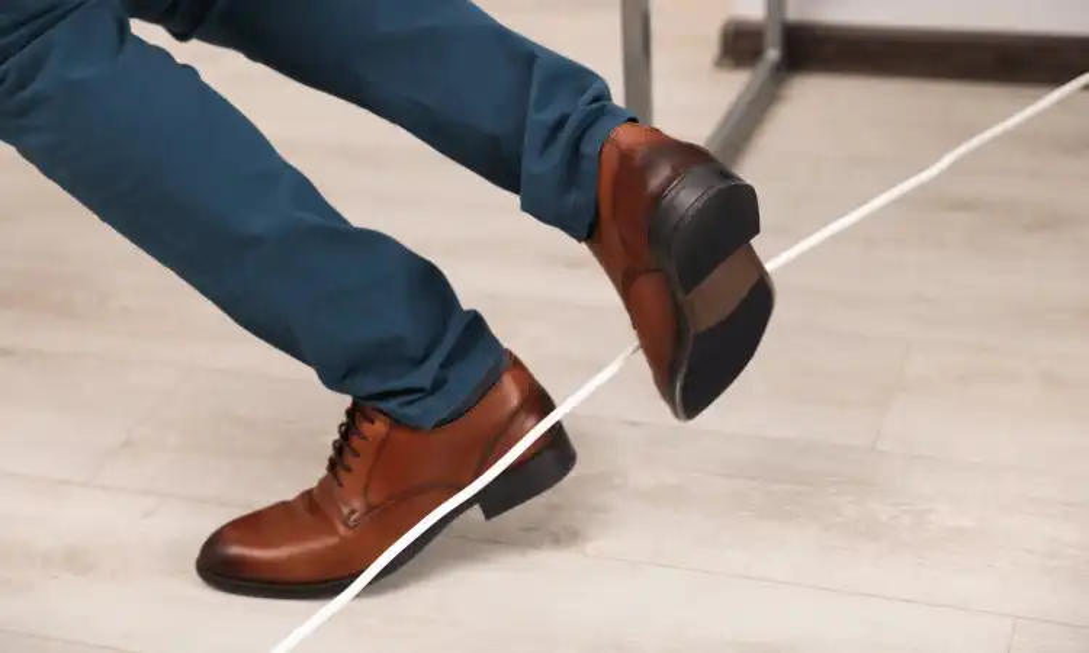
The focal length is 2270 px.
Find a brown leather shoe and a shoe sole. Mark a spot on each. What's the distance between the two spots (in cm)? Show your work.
Brown leather shoe: pixel (388, 495), depth ≈ 159.3 cm
Shoe sole: pixel (484, 499), depth ≈ 160.7 cm
Offset in the image plane ≈ 6.7 cm
Depth offset = 160.7 - 159.3 = 1.4 cm
Total distance = √(offset in the image plane² + depth offset²) = √(6.7² + 1.4²) = 6.8 cm
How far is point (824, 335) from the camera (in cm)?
188.8
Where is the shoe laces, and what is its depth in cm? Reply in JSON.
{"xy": [346, 441], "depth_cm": 160.0}
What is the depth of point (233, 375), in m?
1.896
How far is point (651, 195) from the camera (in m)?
1.461
